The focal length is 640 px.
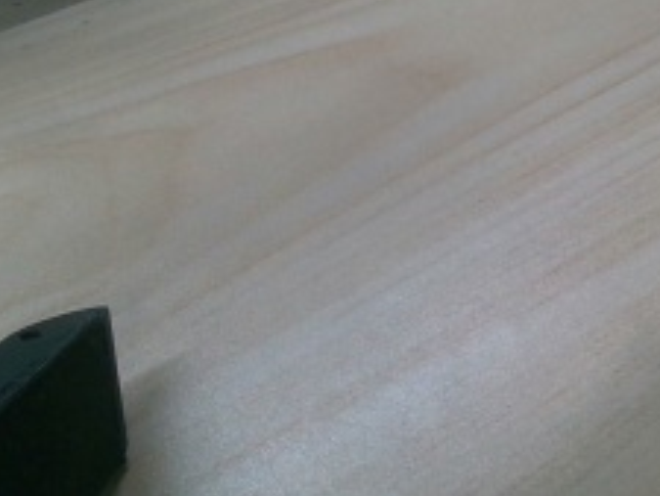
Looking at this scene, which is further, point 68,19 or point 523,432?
point 68,19

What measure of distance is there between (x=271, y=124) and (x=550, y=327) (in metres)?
0.05

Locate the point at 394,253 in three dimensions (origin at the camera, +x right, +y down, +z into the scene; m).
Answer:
(0.009, 0.001, 0.085)

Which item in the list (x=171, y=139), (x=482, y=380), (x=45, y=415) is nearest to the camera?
(x=45, y=415)

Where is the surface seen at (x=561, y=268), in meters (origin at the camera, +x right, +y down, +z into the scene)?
(0.031, 0.003, 0.082)

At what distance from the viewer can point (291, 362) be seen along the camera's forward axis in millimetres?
77

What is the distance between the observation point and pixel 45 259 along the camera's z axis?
0.09 meters

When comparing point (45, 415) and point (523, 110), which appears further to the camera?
point (523, 110)

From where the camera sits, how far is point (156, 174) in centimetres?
9.2

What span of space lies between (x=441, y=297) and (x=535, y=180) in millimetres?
24

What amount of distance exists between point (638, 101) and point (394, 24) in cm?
4.0

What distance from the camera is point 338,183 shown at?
0.09 m

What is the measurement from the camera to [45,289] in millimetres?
84

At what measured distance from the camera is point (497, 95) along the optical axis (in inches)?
3.85

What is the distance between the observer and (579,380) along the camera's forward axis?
0.245ft

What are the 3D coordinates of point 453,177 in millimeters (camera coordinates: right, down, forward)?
(18, -10, 90)

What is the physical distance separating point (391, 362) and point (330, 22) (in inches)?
2.34

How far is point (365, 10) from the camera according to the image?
0.354 feet

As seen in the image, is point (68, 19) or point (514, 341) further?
point (68, 19)

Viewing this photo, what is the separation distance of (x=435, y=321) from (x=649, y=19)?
2.65 inches

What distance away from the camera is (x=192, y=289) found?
8.3 cm

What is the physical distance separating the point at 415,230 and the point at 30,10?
0.246 feet

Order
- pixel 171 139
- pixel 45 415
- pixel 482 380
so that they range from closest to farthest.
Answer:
pixel 45 415 < pixel 482 380 < pixel 171 139
